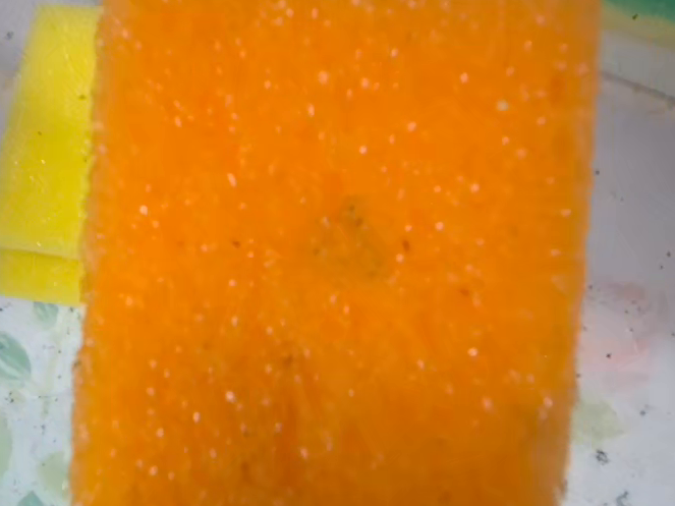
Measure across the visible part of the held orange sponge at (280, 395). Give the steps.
Physical span ≈ 6.4 cm
Endpoints: (74, 384), (573, 411)
Apparent span = √((573 - 74)² + (411 - 384)²) = 500 px
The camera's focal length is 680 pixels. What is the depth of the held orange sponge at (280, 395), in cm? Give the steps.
Depth = focal length × physical span / apparent span = 680 × 6.4 / 500 = 8.7 cm
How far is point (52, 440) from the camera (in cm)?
34.1
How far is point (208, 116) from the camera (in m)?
0.09
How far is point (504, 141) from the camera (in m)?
0.09
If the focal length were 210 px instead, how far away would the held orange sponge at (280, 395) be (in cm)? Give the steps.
Depth = focal length × physical span / apparent span = 210 × 6.4 / 500 = 2.7 cm
